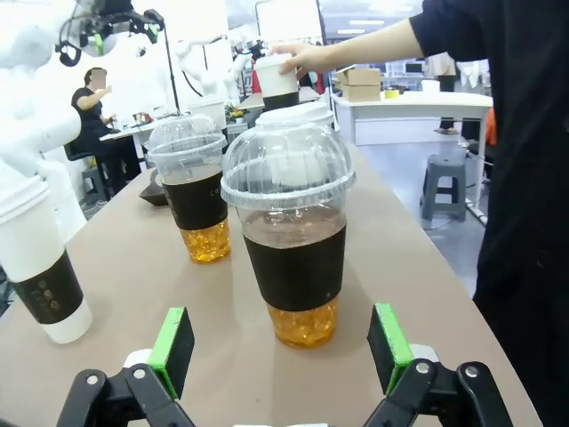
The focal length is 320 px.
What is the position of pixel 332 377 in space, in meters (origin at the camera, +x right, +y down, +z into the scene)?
(0.036, 0.120, 0.228)

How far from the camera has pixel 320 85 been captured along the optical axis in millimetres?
3853

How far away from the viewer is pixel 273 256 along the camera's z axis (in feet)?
0.679

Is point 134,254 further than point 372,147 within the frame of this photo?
No

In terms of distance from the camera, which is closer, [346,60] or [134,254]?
[134,254]

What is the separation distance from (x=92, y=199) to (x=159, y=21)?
11.574 ft

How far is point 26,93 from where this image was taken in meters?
0.630

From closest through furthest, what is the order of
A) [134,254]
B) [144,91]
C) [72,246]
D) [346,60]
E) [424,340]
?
[424,340]
[134,254]
[72,246]
[346,60]
[144,91]

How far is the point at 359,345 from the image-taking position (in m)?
0.254

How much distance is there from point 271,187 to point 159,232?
1.194 feet

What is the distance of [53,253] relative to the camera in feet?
0.831

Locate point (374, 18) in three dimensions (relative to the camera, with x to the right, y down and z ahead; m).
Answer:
(1.494, -3.395, 4.474)

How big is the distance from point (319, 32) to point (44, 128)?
458.8cm

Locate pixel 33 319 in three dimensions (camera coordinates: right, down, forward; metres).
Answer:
(-0.325, 0.126, 0.311)

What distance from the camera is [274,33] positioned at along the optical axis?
4.220 m

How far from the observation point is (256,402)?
0.215 metres

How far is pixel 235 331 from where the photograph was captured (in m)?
0.287

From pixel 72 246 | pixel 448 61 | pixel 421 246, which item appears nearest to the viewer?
pixel 421 246

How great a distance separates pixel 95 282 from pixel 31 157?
51.1cm

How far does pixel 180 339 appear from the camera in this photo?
0.115 meters

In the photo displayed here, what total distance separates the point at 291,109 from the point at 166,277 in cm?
25.0

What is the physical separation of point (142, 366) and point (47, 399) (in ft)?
0.793
